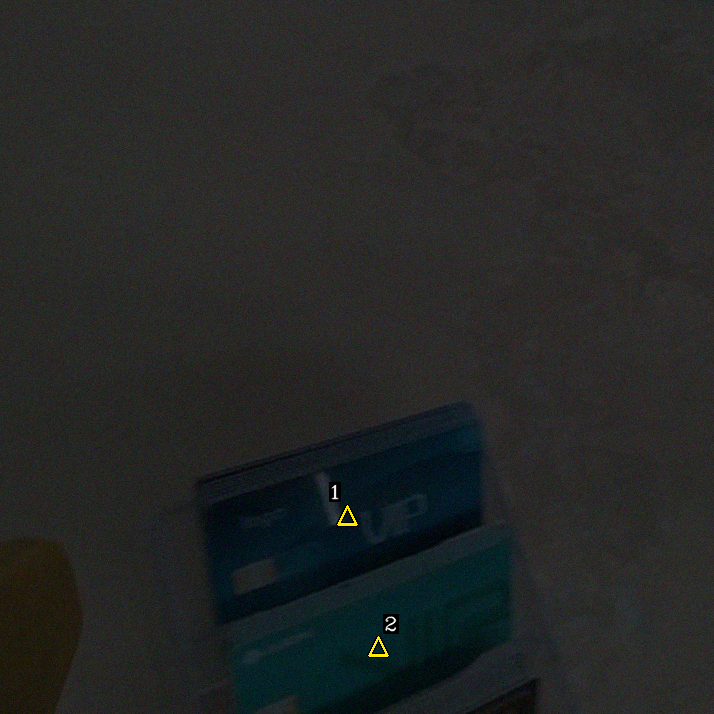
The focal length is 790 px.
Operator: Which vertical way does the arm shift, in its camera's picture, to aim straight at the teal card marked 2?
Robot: Down.
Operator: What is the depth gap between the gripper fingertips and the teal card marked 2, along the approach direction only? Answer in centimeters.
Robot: Approximately 8.4 centimeters.
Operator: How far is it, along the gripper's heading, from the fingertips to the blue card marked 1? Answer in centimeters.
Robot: Approximately 10.4 centimeters.
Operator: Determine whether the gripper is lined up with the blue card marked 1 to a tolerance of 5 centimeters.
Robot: No.
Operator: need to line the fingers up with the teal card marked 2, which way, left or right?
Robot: Left.
